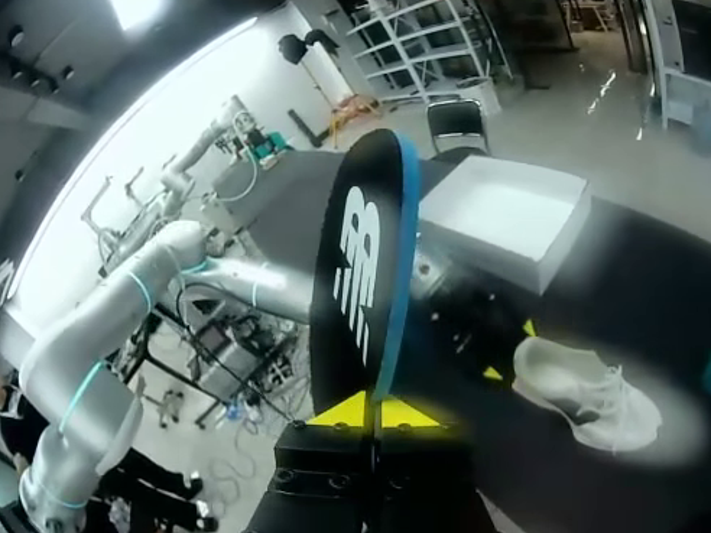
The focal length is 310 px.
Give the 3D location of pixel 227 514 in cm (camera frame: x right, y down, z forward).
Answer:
(-84.0, 151.7, 130.3)

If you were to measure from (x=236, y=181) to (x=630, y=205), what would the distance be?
338.4 centimetres

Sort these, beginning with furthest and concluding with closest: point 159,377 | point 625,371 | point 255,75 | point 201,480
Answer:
1. point 255,75
2. point 159,377
3. point 201,480
4. point 625,371

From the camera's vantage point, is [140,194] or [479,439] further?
[140,194]

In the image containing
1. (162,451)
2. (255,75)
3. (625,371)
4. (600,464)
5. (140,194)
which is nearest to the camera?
(600,464)

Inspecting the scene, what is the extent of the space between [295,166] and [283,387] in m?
1.450

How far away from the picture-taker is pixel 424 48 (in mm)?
3499

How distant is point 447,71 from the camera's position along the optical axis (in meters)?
3.751

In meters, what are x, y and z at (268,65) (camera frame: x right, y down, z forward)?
(-1.397, -3.098, 3.841)

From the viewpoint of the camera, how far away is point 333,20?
3816mm

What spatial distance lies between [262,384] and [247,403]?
0.551 ft

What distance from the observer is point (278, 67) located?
12.878 ft

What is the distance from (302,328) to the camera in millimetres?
2028

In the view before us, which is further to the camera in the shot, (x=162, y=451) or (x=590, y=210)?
(x=162, y=451)

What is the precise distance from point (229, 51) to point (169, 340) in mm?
4075

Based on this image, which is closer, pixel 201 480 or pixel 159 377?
pixel 201 480

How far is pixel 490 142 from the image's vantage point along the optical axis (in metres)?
2.453

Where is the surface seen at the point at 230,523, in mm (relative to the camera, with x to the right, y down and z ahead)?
(-811, 1544, 1250)

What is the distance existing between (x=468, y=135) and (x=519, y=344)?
1222 millimetres

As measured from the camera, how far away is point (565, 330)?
45.6cm

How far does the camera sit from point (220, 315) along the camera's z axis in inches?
88.41

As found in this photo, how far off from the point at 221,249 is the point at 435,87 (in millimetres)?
3651

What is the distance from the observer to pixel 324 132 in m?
4.815
